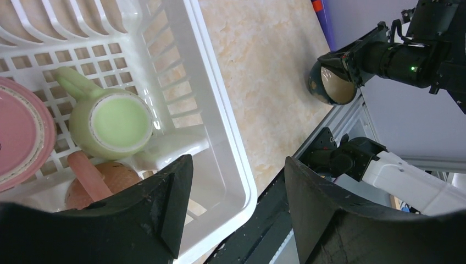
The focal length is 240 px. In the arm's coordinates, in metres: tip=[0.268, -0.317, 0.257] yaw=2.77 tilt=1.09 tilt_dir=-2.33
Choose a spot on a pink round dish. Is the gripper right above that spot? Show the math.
Pink round dish: at (26, 120)
Where the gripper would land: (142, 158)
Offset right in the picture: about -0.114 m
Offset up in the picture: about 0.030 m
Picture right, in the arm's axes = (cos(yaw), sin(yaw)) = (cos(2.77), sin(2.77)) = (-0.932, 0.363)
Picture up, in the arm's axes = (-sin(yaw), cos(yaw)) = (-0.363, -0.932)
Move = offset right * picture right + offset up * picture up = -0.114 * (-0.932, 0.363) + 0.030 * (-0.363, -0.932) = (0.095, -0.069) m
Target = tip + move = (0.268, -0.317) + (0.095, -0.069) = (0.363, -0.386) m
Length of the move = sqrt(0.095^2 + (-0.069)^2) = 0.117 m
Lined up (within 0.02 m)? 0.117 >= 0.02, so no
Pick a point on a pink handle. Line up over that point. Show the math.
Pink handle: at (88, 174)
Where the gripper would land: (142, 158)
Offset right in the picture: about -0.071 m
Offset up in the picture: about -0.013 m
Picture right, in the arm's axes = (cos(yaw), sin(yaw)) = (cos(2.77), sin(2.77)) = (-0.932, 0.363)
Picture up, in the arm's axes = (-sin(yaw), cos(yaw)) = (-0.363, -0.932)
Move = offset right * picture right + offset up * picture up = -0.071 * (-0.932, 0.363) + (-0.013) * (-0.363, -0.932) = (0.071, -0.014) m
Target = tip + move = (0.268, -0.317) + (0.071, -0.014) = (0.339, -0.331) m
Length of the move = sqrt(0.071^2 + (-0.014)^2) = 0.072 m
Lined up to begin with (within 0.02 m)? 0.072 >= 0.02, so no
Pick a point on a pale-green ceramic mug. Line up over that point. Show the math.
Pale-green ceramic mug: at (110, 118)
Where the gripper would land: (142, 158)
Offset right in the picture: about -0.056 m
Offset up in the picture: about 0.038 m
Picture right, in the arm's axes = (cos(yaw), sin(yaw)) = (cos(2.77), sin(2.77)) = (-0.932, 0.363)
Picture up, in the arm's axes = (-sin(yaw), cos(yaw)) = (-0.363, -0.932)
Move = offset right * picture right + offset up * picture up = -0.056 * (-0.932, 0.363) + 0.038 * (-0.363, -0.932) = (0.038, -0.056) m
Target = tip + move = (0.268, -0.317) + (0.038, -0.056) = (0.306, -0.373) m
Length of the move = sqrt(0.038^2 + (-0.056)^2) = 0.068 m
Lined up to begin with (within 0.02 m)? 0.068 >= 0.02, so no
